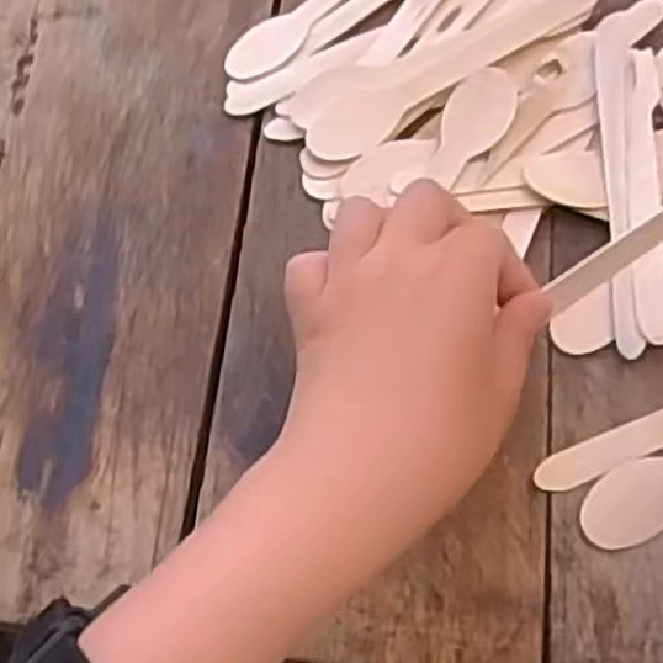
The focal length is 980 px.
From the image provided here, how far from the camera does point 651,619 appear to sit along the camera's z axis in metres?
0.354

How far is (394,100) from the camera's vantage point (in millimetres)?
452

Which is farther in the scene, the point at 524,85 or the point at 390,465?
the point at 524,85

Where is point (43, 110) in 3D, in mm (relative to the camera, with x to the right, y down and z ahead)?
(-136, -104, 463)

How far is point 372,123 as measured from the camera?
1.468 feet

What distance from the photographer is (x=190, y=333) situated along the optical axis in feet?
1.354

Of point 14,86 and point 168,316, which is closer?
point 168,316

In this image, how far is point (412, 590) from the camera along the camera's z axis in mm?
360

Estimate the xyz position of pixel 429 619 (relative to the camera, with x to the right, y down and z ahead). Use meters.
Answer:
(0.036, 0.106, 0.355)

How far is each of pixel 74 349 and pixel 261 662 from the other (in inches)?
7.10

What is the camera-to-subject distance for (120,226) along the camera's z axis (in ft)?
1.427

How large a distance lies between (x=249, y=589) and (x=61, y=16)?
329 mm

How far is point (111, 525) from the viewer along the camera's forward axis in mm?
377

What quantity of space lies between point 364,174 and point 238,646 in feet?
0.740

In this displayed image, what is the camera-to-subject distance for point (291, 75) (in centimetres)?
46.4

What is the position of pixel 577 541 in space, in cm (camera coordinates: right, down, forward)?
(9.3, 7.9, 36.7)

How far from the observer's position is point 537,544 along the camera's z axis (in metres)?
0.368

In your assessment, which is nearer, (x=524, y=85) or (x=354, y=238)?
(x=354, y=238)

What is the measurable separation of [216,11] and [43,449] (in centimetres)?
23.3

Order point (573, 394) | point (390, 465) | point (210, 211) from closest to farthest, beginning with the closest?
point (390, 465) < point (573, 394) < point (210, 211)

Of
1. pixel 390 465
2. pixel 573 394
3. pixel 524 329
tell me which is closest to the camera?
pixel 390 465

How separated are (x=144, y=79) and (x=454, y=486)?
267 mm

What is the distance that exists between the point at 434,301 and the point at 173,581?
0.123m
